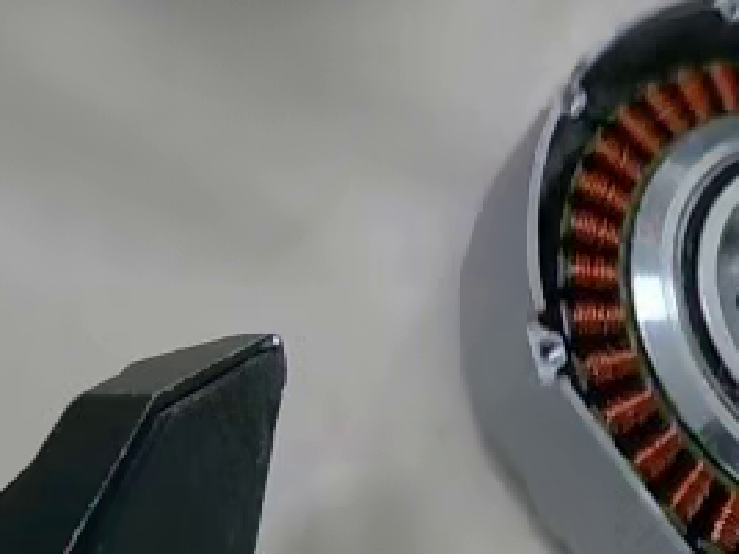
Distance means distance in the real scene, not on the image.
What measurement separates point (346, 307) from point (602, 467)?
4.2 cm

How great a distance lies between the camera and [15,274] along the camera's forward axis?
135 mm

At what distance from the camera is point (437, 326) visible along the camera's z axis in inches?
5.75

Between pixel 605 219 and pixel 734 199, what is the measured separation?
0.059 ft

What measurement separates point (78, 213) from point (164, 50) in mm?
27

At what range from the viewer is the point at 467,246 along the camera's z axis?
5.91 inches

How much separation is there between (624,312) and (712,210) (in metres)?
0.019

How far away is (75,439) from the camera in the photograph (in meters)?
0.076

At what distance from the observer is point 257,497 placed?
0.097 m

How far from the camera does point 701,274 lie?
0.434ft

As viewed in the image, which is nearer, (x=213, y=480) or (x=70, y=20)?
(x=213, y=480)

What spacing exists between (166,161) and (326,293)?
0.027 m

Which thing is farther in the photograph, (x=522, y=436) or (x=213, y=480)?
(x=522, y=436)

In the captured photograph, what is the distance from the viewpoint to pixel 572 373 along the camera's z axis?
0.128m

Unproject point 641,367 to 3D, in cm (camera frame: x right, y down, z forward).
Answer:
(3.3, 1.1, 12.9)

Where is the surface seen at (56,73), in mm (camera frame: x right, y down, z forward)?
(-40, -27, 146)

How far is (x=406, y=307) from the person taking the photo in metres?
0.146

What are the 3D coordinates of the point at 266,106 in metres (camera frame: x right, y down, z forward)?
(-0.014, -0.024, 0.152)

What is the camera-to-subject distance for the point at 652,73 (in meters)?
0.146

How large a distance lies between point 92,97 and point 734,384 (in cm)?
9.0
